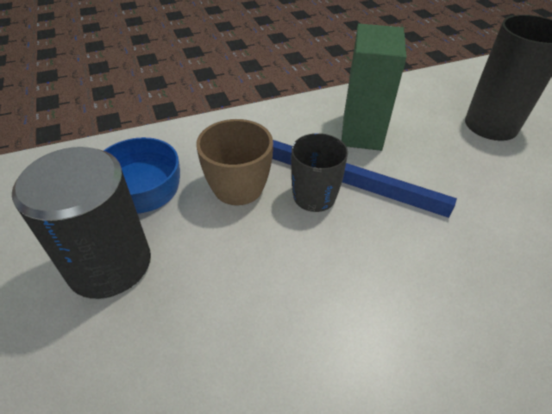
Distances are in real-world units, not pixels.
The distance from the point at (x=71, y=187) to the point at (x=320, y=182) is 8.2 inches.
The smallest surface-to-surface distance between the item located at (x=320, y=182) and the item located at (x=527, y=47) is 8.1 inches.
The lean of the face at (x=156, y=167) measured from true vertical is 90 degrees.
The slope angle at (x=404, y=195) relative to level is 90 degrees.
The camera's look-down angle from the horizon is 47 degrees.
